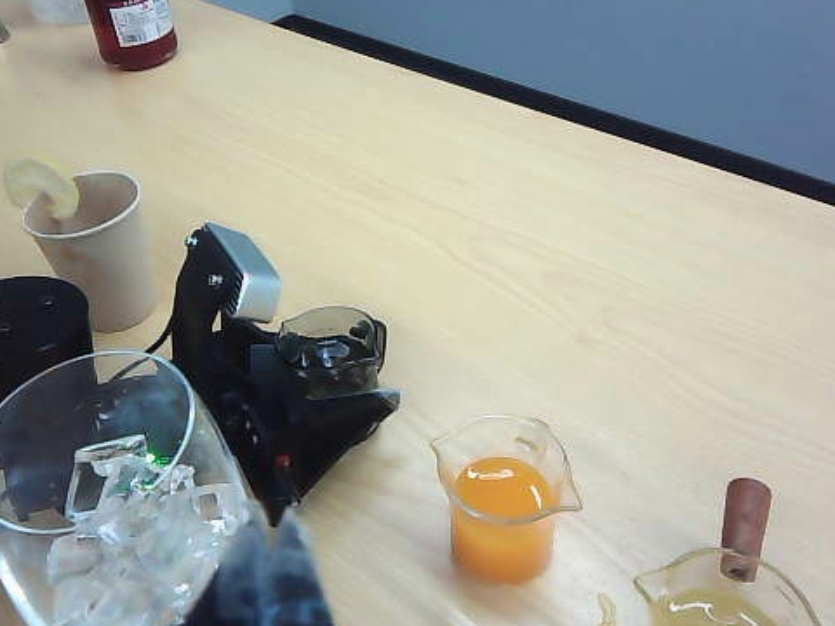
Operator: what sideways move puts the gripper in line with the beige cup near <96, 249>? Report lengths in mm.
Robot: left 158 millimeters
Operator: The beige cup near <96, 249> is how far from the camera? Report lengths in mm.
Robot: ~504 millimeters
